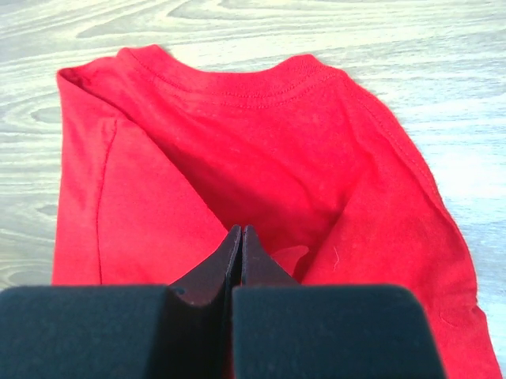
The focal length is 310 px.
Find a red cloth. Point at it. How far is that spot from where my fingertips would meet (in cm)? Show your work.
Where the fingertips would meet: at (242, 232), depth ≈ 14.9 cm
Red cloth: at (182, 153), depth ≈ 24.1 cm
Ahead = object depth − fingertip depth = 24.1 − 14.9 = 9.2 cm
Right of the fingertips ≈ -5.1 cm
Down from the fingertips ≈ -4.9 cm
Straight-line distance = √(ahead² + right² + down²) = √(9.2² + (-5.1)² + (-4.9)²) = 11.6 cm
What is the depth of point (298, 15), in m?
0.211
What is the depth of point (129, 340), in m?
0.031
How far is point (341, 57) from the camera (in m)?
0.203
